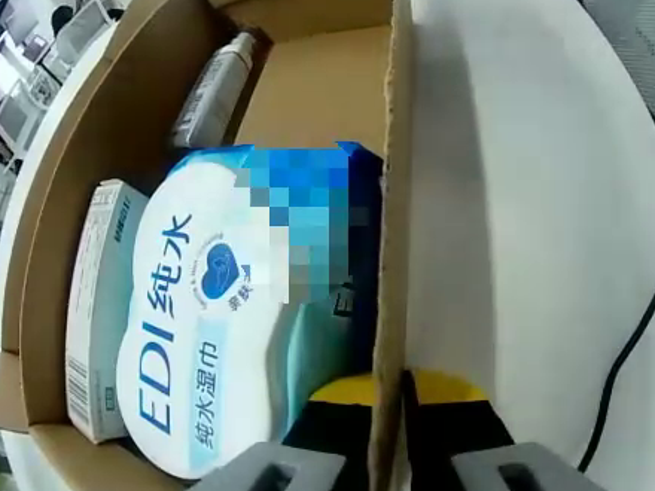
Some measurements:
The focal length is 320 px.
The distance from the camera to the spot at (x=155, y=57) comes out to 5.8 inches.
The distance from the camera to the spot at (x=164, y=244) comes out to 3.9 inches.
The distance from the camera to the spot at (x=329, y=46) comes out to 7.5 inches.
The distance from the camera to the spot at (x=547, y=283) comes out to 4.2 inches.
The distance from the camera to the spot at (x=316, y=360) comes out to 3.5 inches.
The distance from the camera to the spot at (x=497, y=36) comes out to 6.0 inches.
